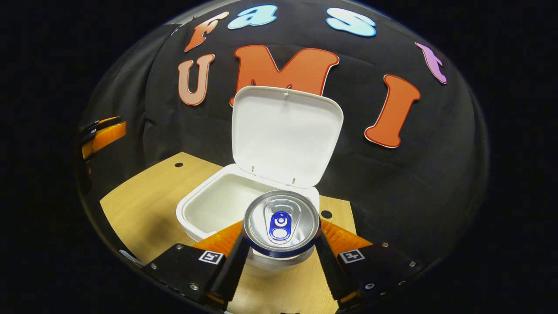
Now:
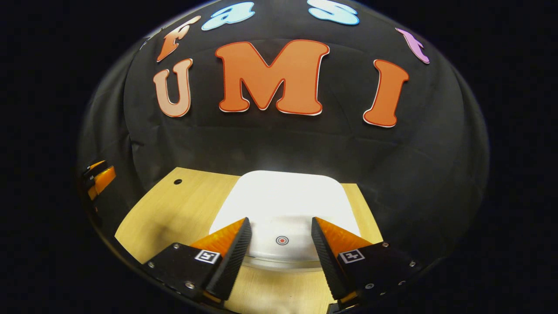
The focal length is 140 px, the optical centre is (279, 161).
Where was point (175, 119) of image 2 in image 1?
[190, 107]
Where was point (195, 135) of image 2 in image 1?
[204, 126]
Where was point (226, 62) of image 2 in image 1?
[242, 62]
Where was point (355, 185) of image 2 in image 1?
[347, 202]
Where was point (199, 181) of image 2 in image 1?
[198, 168]
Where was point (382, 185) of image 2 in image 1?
[375, 207]
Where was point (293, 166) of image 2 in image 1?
hidden
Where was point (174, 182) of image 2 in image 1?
[175, 164]
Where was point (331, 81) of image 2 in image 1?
[336, 92]
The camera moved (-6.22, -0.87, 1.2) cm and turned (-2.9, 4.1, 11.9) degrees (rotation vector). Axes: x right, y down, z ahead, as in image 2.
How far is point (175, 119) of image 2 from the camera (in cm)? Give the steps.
Same point in image 1: (190, 107)
Lens distortion: too large to triangulate
Estimated depth: about 49.7 cm
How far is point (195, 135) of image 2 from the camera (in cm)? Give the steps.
Same point in image 1: (204, 126)
Lens distortion: too large to triangulate
Estimated depth: about 55.4 cm
